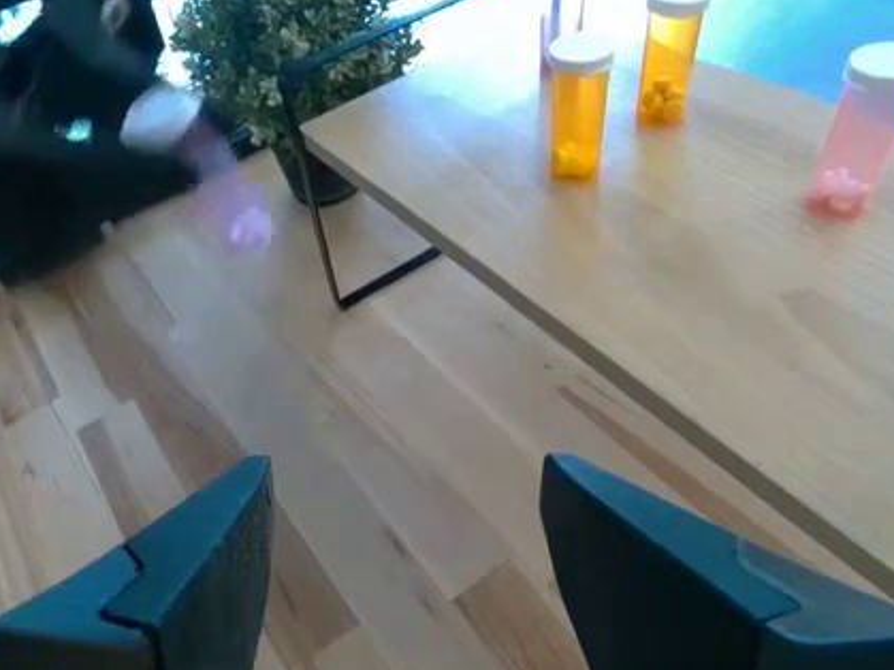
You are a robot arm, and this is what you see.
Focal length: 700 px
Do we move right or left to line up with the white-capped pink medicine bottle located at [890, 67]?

For the white-capped pink medicine bottle located at [890, 67], it's right.

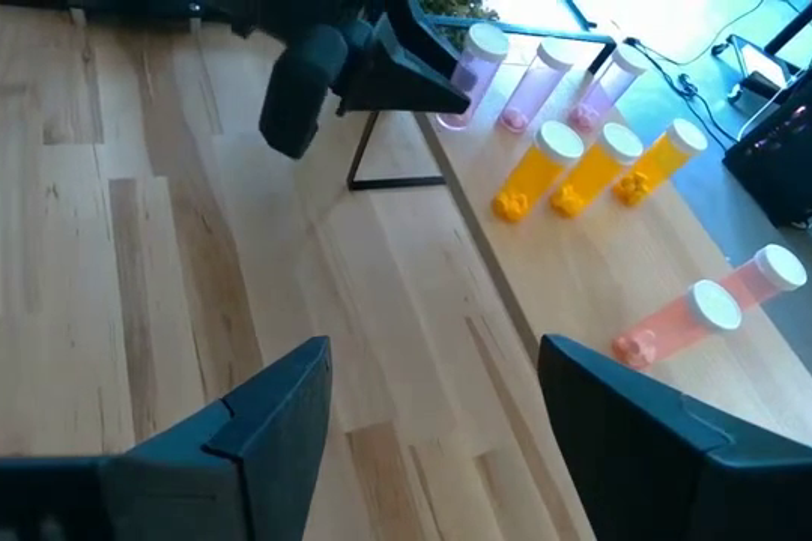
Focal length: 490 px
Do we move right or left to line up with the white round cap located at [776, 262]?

For the white round cap located at [776, 262], it's right.

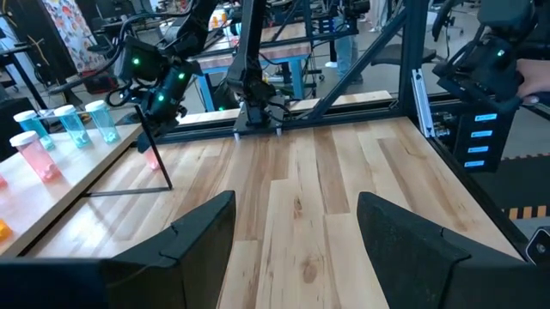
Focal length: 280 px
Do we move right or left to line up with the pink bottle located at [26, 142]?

For the pink bottle located at [26, 142], it's left.

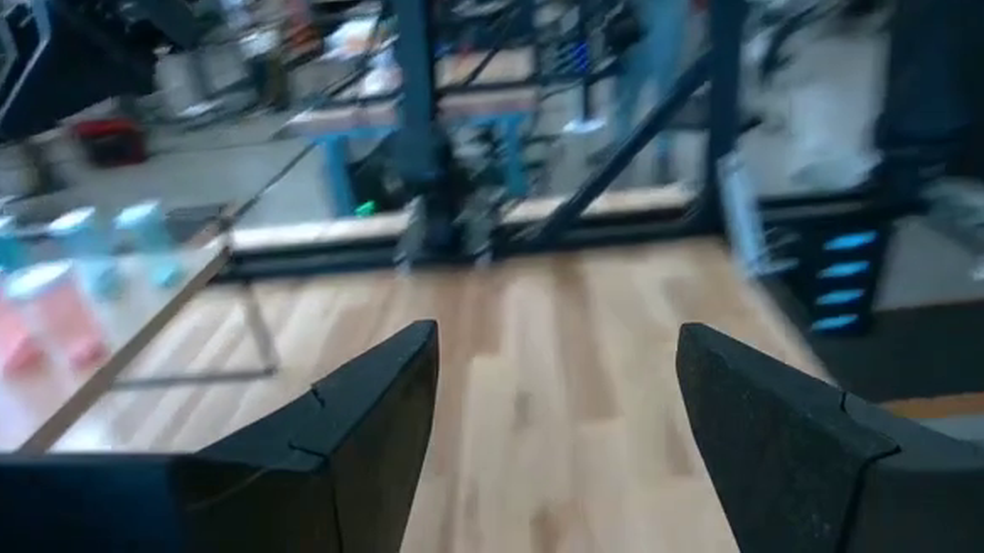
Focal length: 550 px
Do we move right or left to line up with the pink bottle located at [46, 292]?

For the pink bottle located at [46, 292], it's left.

